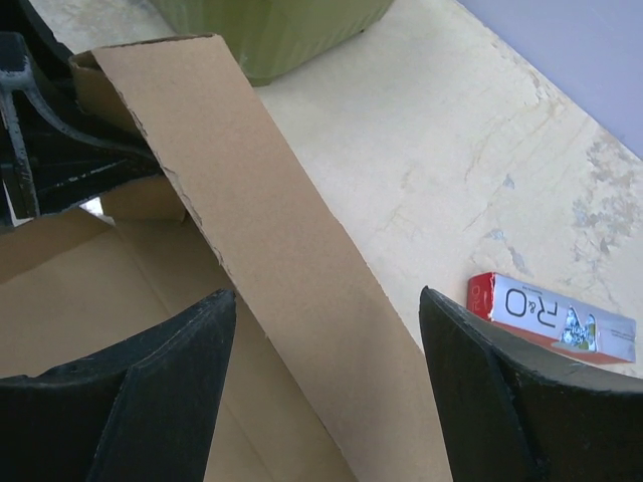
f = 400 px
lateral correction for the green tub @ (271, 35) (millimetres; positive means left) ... +43
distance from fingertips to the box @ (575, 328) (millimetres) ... 352
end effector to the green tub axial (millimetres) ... 231
